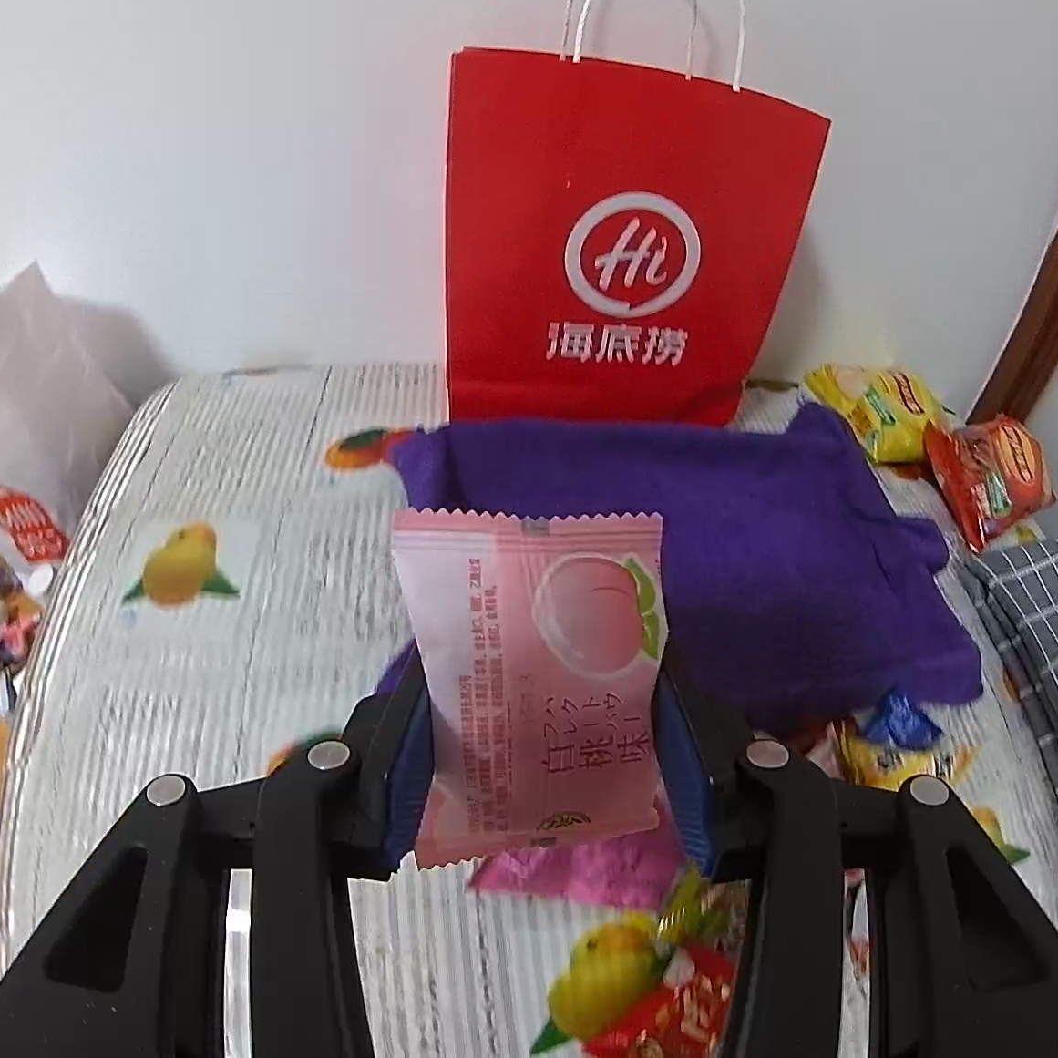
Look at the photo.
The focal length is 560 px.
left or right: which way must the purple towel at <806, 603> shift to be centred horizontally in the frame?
Left
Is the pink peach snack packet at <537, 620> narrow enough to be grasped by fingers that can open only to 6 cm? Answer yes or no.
Yes
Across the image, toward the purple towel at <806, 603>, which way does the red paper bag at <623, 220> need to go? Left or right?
Right
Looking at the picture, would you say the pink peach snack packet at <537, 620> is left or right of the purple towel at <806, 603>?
Left
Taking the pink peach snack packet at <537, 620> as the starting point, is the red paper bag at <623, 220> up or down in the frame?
Up
